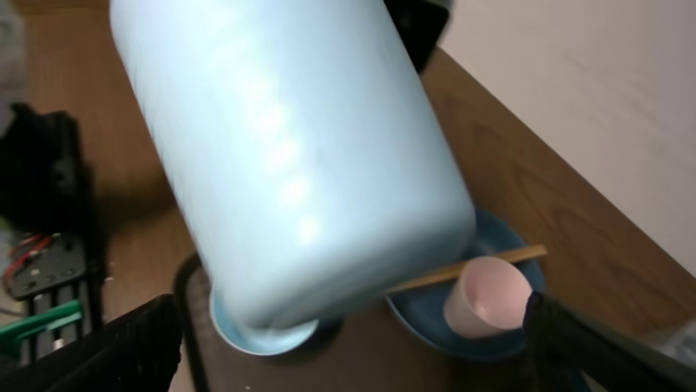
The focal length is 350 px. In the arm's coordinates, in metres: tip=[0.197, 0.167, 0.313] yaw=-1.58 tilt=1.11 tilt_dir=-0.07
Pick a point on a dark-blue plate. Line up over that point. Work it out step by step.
Dark-blue plate: at (417, 305)
Going straight down, the gripper lands at: (343, 324)
Offset right in the image: about 0.121 m
Offset up in the image: about 0.134 m
Image right, in the arm's axes = (cos(yaw), sin(yaw)) = (cos(-1.58), sin(-1.58)) = (-0.009, -1.000)
Image up, in the arm's axes = (-sin(yaw), cos(yaw)) = (1.000, -0.009)
Move = offset right * image right + offset up * image up = 0.121 * (-0.009, -1.000) + 0.134 * (1.000, -0.009) = (0.133, -0.122) m
Goal = tip + move = (0.197, 0.167) + (0.133, -0.122) = (0.330, 0.045) m
Distance to move = sqrt(0.133^2 + (-0.122)^2) = 0.180 m
Lined up to begin with (within 0.02 m)? 0.180 >= 0.02, so no
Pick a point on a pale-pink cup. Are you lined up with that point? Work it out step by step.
Pale-pink cup: at (492, 292)
Going straight down, the gripper lands at: (343, 324)
Offset right in the image: about 0.187 m
Offset up in the image: about 0.126 m
Image right, in the arm's axes = (cos(yaw), sin(yaw)) = (cos(-1.58), sin(-1.58)) = (-0.009, -1.000)
Image up, in the arm's axes = (-sin(yaw), cos(yaw)) = (1.000, -0.009)
Move = offset right * image right + offset up * image up = 0.187 * (-0.009, -1.000) + 0.126 * (1.000, -0.009) = (0.124, -0.188) m
Goal = tip + move = (0.197, 0.167) + (0.124, -0.188) = (0.321, -0.021) m
Distance to move = sqrt(0.124^2 + (-0.188)^2) = 0.225 m
Lined up (within 0.02 m)? 0.225 >= 0.02, so no
